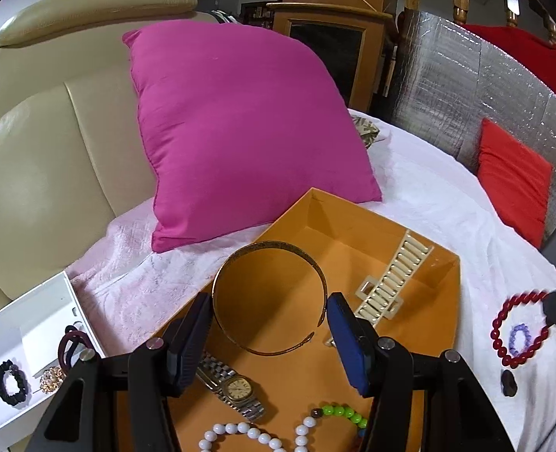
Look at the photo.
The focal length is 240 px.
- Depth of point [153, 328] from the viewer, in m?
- 0.193 m
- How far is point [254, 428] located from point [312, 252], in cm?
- 20.1 cm
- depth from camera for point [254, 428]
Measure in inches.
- 5.1 in
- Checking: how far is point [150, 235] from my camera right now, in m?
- 0.270 m
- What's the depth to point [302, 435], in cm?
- 12.7 cm
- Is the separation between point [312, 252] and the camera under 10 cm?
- No
